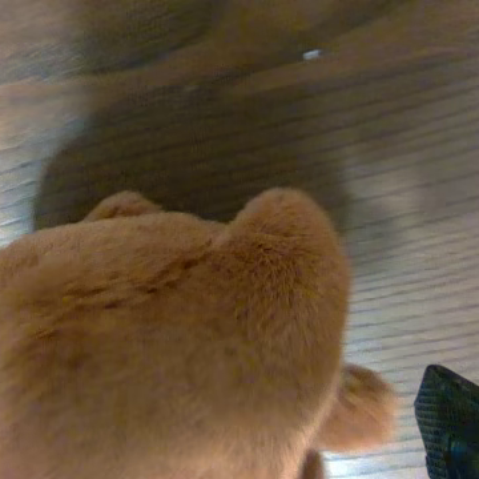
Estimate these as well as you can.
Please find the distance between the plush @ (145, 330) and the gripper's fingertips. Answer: 28 mm
